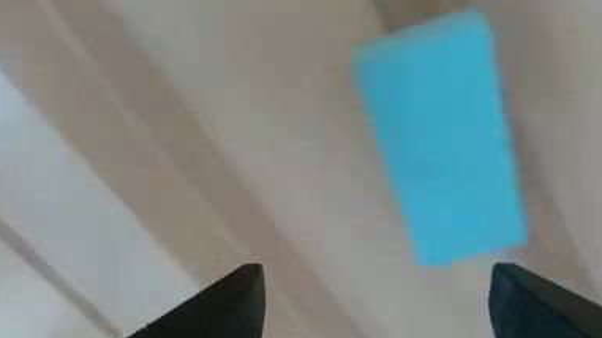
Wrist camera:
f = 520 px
The side offset from the fingertips to the light blue block at pixel (441, 158) works out to 0.015 meters right.
To be level with the light blue block at pixel (441, 158), the gripper must still advance 0.019 meters.
